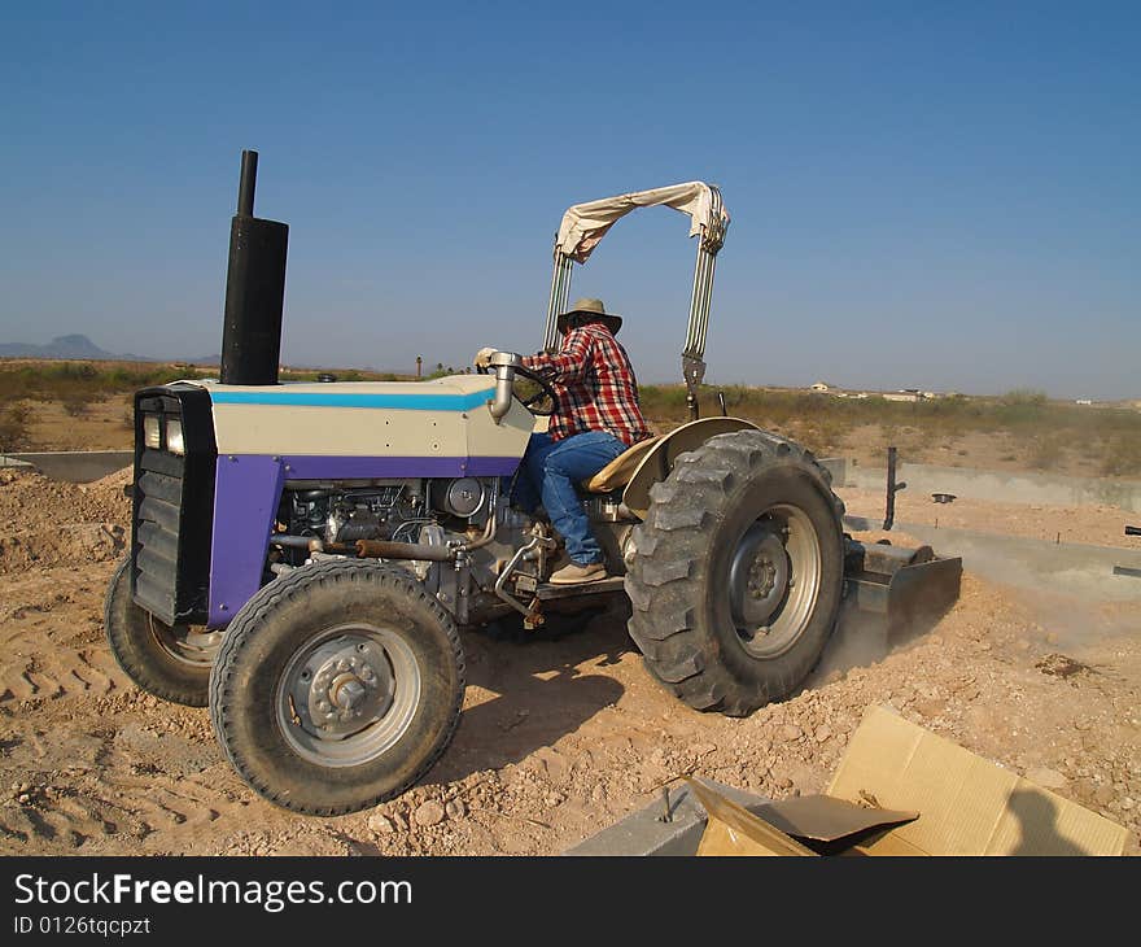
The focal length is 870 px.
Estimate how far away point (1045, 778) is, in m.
3.53
